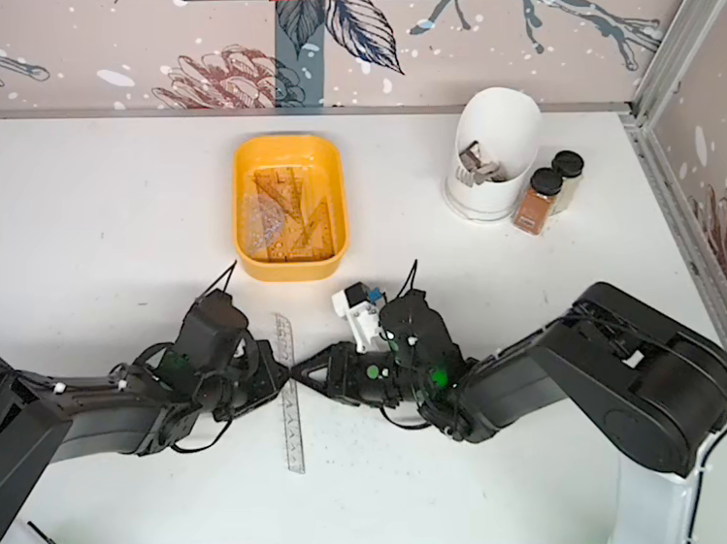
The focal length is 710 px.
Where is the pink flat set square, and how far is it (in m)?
(265, 218), 1.079 m
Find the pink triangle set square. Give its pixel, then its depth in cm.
(309, 222), 107.7 cm
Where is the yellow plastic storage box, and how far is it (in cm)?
(290, 190), 111.9 cm
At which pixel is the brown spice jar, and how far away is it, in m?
(532, 214), 1.035 m
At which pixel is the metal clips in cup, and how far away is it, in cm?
(474, 169), 104.7 cm
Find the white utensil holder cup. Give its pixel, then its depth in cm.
(505, 123), 102.3 cm
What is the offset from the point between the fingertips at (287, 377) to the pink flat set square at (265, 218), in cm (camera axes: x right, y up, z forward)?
-3.1, 19.3, 17.2
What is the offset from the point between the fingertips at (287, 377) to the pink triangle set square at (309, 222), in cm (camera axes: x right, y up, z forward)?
3.6, 18.7, 17.0
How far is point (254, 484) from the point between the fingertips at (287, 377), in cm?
13.5
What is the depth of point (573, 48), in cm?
120.7
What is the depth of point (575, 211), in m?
1.097
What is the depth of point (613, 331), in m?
0.586
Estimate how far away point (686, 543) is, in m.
0.606
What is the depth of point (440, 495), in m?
0.831
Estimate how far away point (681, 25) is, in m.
1.116
